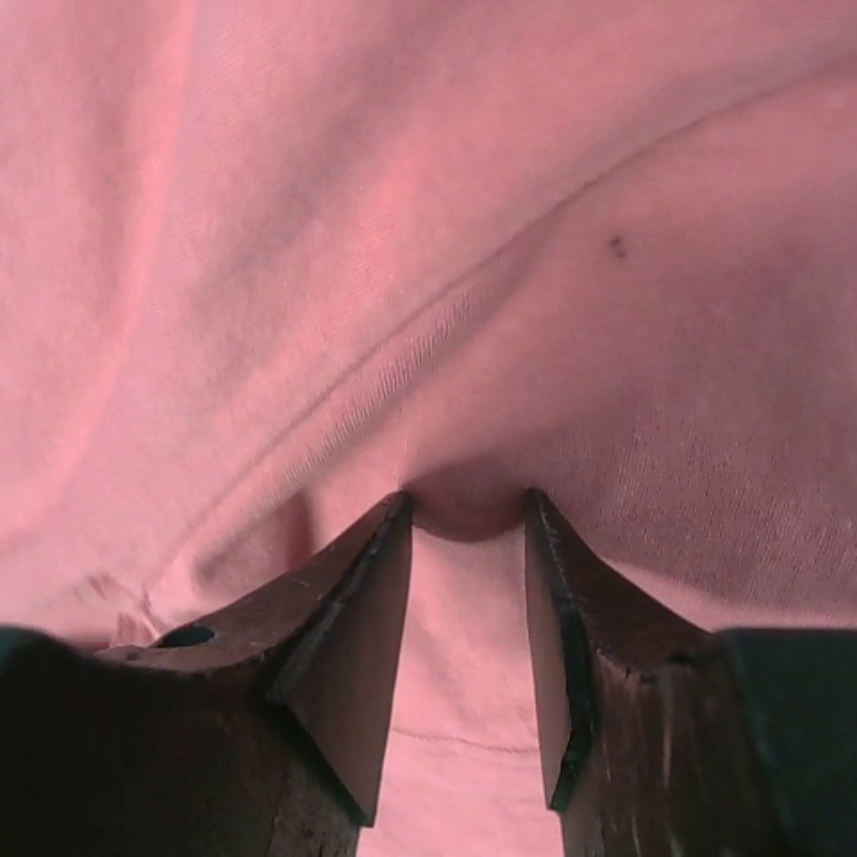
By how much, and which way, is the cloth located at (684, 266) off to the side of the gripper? Right by 38 mm.
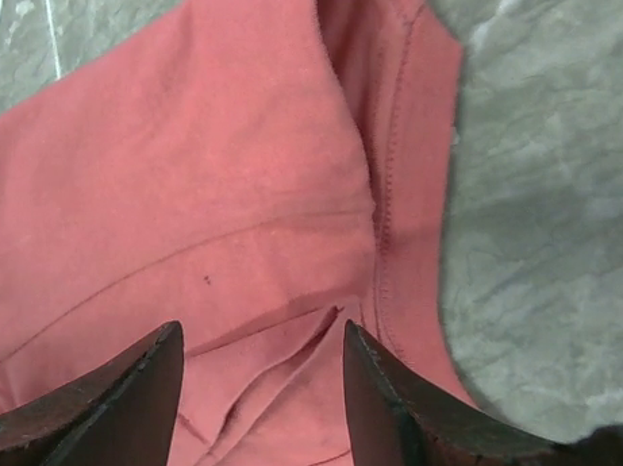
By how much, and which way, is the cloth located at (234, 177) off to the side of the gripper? Left by 12 mm.
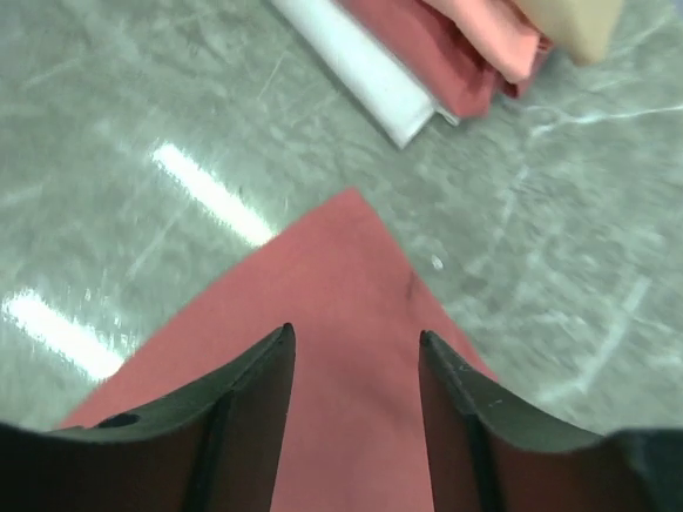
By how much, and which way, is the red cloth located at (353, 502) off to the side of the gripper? Left by 7 mm.
